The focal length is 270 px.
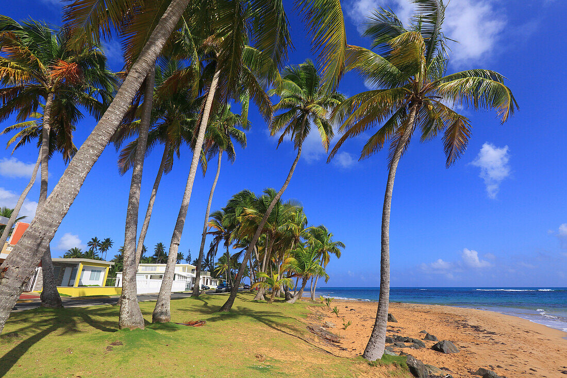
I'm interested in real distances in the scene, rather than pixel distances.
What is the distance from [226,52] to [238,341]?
31.6 ft

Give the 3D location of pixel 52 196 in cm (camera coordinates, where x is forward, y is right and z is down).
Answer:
(354, -305, 10)

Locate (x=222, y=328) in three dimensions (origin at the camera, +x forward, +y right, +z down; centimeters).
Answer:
(954, -218, 498)

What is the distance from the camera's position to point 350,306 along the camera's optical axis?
35.8 m

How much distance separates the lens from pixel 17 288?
3.21 meters

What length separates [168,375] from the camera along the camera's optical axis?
16.4 feet

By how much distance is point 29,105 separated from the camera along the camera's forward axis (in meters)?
12.9

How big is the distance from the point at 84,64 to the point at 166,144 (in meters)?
4.79

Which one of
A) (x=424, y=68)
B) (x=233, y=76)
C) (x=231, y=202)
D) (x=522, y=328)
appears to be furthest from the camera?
(x=231, y=202)

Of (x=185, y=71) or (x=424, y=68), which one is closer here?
(x=424, y=68)

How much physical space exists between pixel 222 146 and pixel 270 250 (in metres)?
9.58

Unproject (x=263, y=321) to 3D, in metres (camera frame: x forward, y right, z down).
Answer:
(12.43, -0.92, 6.12)

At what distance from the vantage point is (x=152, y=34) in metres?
5.25

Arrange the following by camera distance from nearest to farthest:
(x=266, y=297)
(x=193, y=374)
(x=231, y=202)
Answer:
(x=193, y=374)
(x=266, y=297)
(x=231, y=202)

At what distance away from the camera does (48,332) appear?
7.08 m

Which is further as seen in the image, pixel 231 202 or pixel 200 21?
pixel 231 202

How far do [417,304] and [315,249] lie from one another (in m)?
32.8

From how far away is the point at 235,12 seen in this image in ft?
25.3

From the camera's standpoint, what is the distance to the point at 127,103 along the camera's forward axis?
4828mm

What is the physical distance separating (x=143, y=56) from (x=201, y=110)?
7.42 m

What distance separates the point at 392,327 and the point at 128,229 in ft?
56.8

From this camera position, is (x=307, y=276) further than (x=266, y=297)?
No

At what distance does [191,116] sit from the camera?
53.7ft
